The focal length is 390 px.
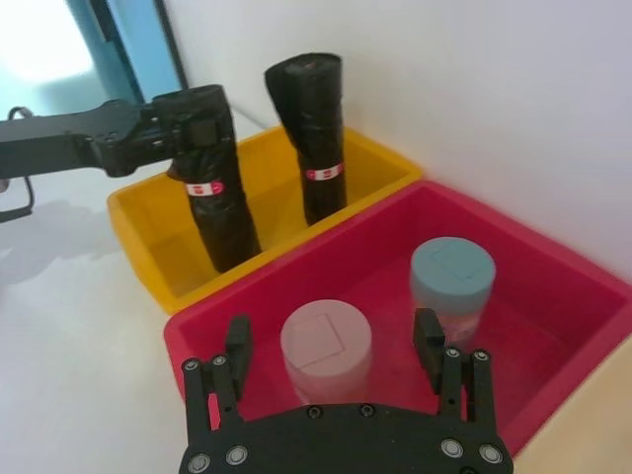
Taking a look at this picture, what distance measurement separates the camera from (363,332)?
20.5cm

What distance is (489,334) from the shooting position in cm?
28.2

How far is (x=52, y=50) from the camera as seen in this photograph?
112.4cm

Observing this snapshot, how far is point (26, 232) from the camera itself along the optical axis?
438 millimetres

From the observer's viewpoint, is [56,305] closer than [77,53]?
Yes

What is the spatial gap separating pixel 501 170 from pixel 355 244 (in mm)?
119

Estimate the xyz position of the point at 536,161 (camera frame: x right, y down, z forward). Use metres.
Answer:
(0.145, -0.050, 0.255)

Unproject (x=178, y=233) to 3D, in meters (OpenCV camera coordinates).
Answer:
(-0.146, -0.004, 0.407)

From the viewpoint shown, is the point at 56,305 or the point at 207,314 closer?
the point at 207,314

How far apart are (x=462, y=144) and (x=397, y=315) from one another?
0.141 metres

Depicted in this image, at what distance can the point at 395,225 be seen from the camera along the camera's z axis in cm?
32.0

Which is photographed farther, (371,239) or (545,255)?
(371,239)

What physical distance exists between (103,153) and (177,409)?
181 mm

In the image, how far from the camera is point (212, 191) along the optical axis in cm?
29.9

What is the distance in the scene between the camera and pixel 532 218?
0.276 m

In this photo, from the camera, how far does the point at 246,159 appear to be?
40.9cm

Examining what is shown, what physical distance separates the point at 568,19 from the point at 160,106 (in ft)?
0.810

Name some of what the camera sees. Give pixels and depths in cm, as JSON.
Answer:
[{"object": "garbage bag", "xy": [213, 197], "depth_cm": 30.2}, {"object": "pink-lidded jar", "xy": [326, 363], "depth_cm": 19.4}]
